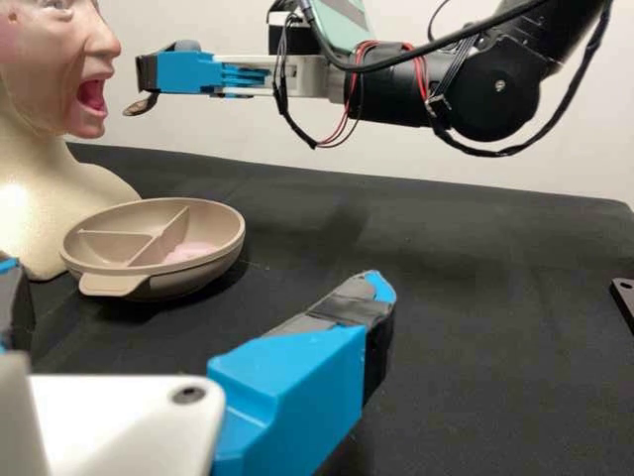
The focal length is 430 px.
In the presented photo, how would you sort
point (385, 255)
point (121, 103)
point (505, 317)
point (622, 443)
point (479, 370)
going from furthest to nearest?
point (121, 103) > point (385, 255) > point (505, 317) > point (479, 370) > point (622, 443)

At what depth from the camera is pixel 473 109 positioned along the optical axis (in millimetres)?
324

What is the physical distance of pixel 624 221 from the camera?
0.595m

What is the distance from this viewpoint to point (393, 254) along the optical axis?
1.674 feet

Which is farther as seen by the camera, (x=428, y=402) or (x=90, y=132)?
(x=90, y=132)

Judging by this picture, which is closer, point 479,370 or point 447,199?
point 479,370

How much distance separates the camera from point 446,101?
1.083 ft

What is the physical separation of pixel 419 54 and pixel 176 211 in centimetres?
33.5

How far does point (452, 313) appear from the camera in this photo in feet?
1.366

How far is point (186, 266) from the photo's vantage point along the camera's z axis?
38.9cm

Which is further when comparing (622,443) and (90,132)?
(90,132)

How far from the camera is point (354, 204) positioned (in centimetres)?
63.4

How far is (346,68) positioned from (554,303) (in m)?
0.304

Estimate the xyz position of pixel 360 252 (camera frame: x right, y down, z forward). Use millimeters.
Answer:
(51, 17, 514)

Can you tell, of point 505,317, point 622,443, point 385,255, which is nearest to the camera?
point 622,443

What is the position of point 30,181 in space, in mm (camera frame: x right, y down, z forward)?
(-307, -61, 469)

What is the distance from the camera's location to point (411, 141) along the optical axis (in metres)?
0.712

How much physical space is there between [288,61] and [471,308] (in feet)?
0.932

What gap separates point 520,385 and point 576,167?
45.5cm

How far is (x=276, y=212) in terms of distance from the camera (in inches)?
23.99

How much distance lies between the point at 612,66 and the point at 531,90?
0.409 meters

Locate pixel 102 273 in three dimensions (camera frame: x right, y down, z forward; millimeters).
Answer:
(-186, 30, 378)

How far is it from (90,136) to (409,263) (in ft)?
1.229
